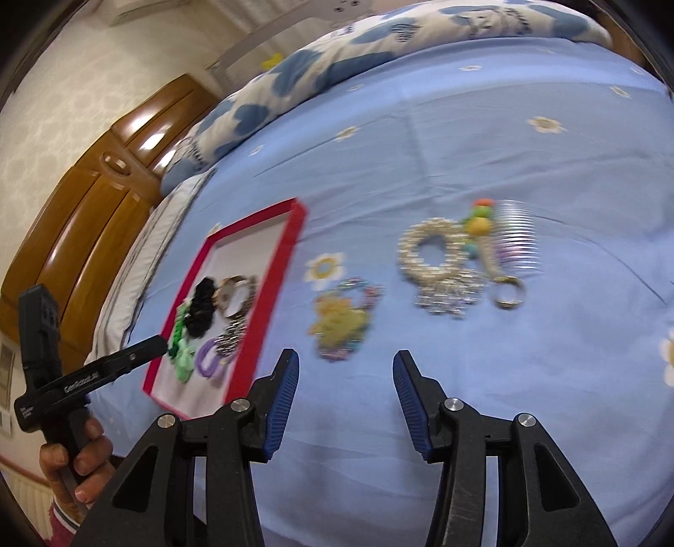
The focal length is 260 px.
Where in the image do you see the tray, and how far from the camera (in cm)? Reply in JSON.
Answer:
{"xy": [291, 248], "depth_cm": 29.3}

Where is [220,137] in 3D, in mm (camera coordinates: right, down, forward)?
(-445, -552, 752)

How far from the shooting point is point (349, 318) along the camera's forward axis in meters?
0.183

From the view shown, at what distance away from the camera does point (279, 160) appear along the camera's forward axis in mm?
488

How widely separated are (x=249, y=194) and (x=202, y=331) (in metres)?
0.299

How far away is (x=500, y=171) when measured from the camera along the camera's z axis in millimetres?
207

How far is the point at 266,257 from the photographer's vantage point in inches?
12.59

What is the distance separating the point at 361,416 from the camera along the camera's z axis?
0.523 feet

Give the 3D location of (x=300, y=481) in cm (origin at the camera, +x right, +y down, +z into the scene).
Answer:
(-3.1, 13.8, 14.7)

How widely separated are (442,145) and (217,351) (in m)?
0.350

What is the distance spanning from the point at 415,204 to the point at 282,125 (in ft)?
2.081

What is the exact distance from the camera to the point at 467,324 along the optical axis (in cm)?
15.9

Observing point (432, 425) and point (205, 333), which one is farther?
point (205, 333)

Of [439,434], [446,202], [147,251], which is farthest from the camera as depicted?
[147,251]

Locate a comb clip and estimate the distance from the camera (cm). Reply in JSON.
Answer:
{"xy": [513, 240], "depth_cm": 16.6}

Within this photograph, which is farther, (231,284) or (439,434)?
(231,284)

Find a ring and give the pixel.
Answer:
(510, 294)

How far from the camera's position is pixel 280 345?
0.230m

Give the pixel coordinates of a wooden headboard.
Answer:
(84, 202)

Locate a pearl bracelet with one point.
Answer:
(438, 256)

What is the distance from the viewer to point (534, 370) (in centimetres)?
11.9

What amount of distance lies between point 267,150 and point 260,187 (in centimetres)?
19.8

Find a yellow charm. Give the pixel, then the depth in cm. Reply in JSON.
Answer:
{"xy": [341, 319], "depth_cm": 18.4}
